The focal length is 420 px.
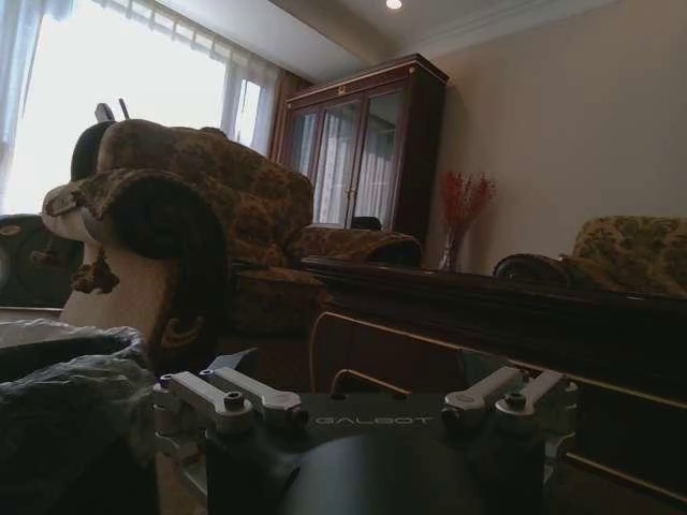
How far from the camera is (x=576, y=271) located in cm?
169.0

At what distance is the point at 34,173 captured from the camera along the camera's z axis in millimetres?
2888

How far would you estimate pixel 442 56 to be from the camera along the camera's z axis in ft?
10.827

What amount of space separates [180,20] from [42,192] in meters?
1.790

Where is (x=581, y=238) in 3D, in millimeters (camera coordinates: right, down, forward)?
(1262, -113, 2171)

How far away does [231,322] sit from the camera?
45.96 inches

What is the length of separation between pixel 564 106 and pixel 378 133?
125.5 cm

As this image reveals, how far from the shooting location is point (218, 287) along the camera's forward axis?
1.126 metres

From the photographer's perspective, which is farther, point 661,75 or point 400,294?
point 661,75

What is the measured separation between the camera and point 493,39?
299.1cm

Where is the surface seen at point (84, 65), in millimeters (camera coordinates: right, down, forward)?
(-1855, -1421, 3033)

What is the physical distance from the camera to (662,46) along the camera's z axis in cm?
225.2

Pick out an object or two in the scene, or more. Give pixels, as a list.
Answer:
- blown-out window (130, 97)

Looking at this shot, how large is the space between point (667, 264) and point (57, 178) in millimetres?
3687

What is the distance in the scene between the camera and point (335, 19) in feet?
10.870

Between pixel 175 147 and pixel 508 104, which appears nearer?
pixel 175 147

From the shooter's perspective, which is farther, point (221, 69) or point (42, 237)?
point (221, 69)

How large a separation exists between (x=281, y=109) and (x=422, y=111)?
1614 millimetres
